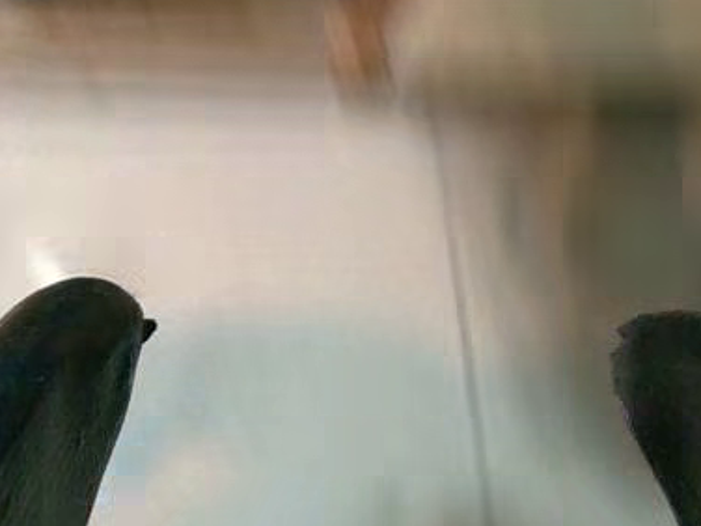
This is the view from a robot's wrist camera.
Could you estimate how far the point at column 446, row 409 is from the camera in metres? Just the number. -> 0.732
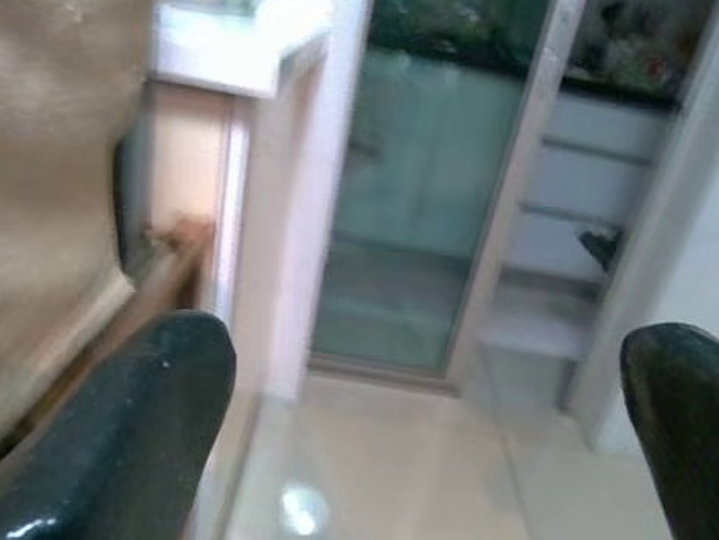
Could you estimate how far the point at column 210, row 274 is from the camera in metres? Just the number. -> 0.643
